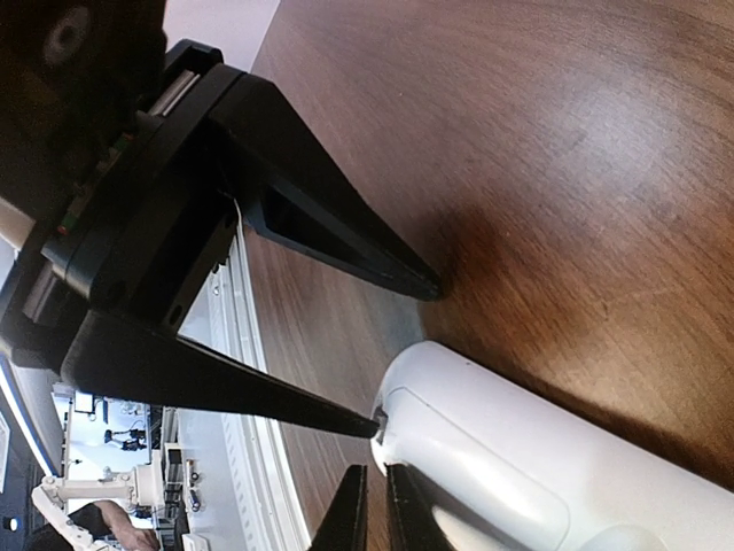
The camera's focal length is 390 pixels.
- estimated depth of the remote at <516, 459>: 66 mm
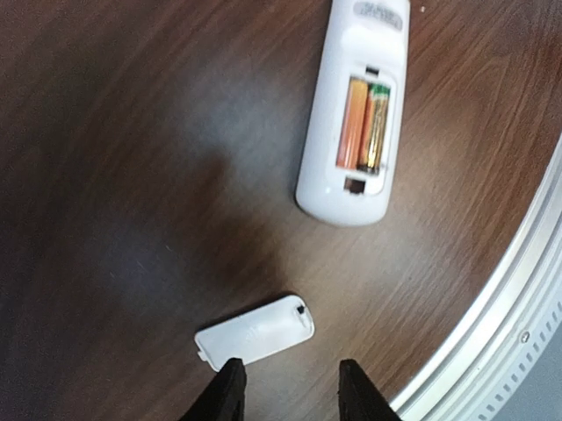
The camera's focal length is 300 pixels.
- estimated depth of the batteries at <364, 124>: 127 mm
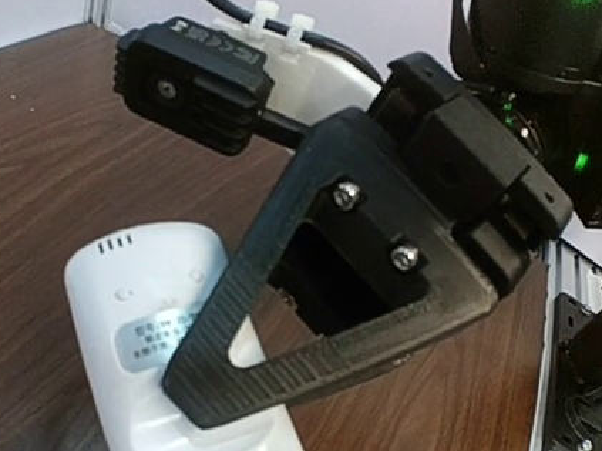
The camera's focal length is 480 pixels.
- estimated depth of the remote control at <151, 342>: 102 mm
